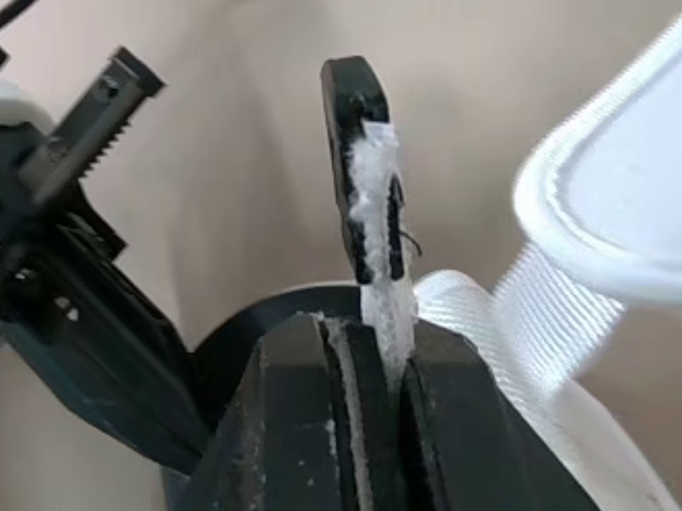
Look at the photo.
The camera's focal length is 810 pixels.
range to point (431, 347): 7.7 cm
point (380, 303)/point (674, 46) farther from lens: point (674, 46)
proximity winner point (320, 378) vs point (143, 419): point (320, 378)
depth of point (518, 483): 6.4 cm
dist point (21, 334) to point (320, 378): 14.2 cm
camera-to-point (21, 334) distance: 19.1 cm
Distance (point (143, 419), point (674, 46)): 13.3 cm
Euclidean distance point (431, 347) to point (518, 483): 1.7 cm
